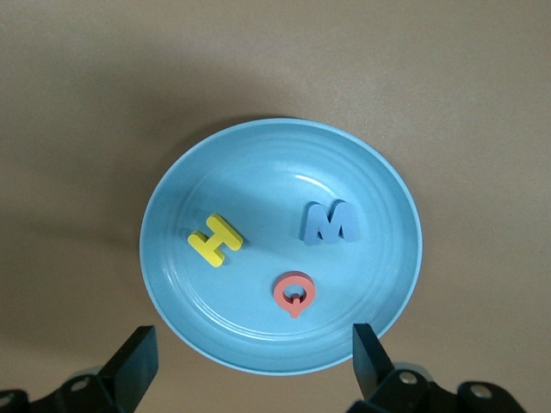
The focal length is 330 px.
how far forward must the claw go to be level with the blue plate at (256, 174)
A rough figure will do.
~3 in
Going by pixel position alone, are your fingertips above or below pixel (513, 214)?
below
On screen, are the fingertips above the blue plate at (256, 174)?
no
